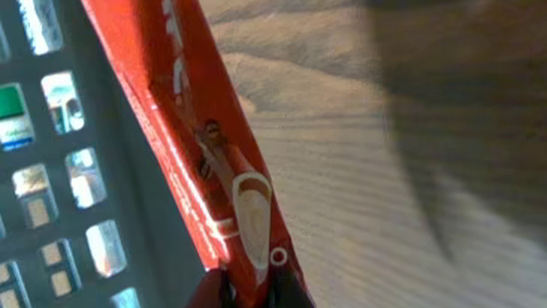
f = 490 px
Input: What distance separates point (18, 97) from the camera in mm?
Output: roughly 196 millimetres
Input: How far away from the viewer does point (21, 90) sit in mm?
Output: roughly 196 millimetres
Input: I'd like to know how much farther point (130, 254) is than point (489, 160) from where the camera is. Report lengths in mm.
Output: roughly 138 millimetres
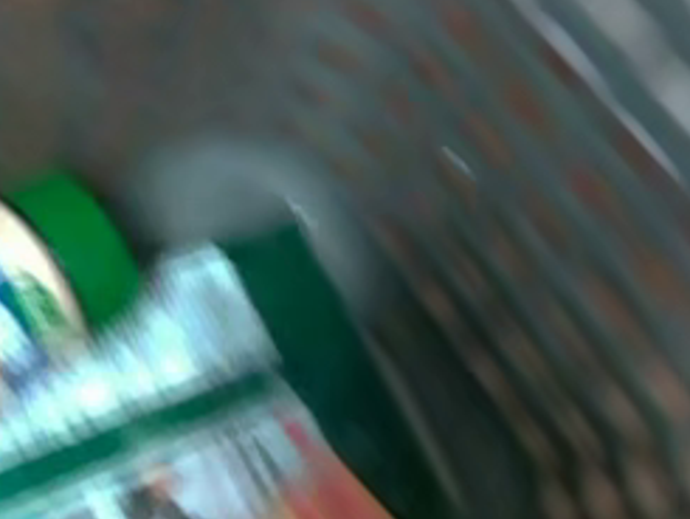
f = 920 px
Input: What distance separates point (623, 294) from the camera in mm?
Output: roughly 318 millimetres
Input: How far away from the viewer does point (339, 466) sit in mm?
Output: roughly 356 millimetres
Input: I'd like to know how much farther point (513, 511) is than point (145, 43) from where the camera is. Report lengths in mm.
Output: roughly 71 millimetres
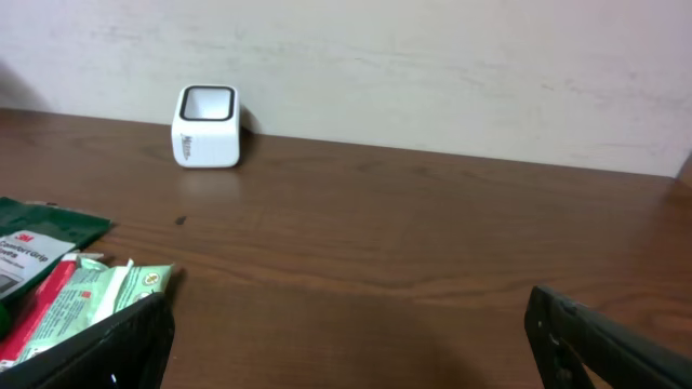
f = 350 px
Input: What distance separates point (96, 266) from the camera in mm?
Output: roughly 294 millimetres
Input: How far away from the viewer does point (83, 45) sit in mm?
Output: roughly 565 millimetres
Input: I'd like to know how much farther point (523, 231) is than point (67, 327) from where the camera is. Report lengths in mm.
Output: roughly 186 millimetres
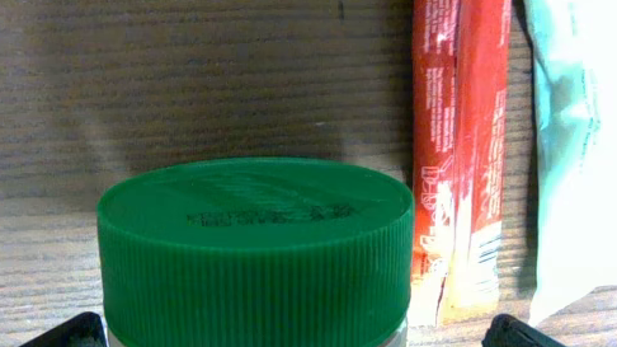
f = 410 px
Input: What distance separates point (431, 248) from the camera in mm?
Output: roughly 127 millimetres
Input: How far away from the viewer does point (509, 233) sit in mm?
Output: roughly 143 millimetres
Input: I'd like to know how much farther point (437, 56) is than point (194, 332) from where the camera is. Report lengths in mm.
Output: roughly 44 millimetres
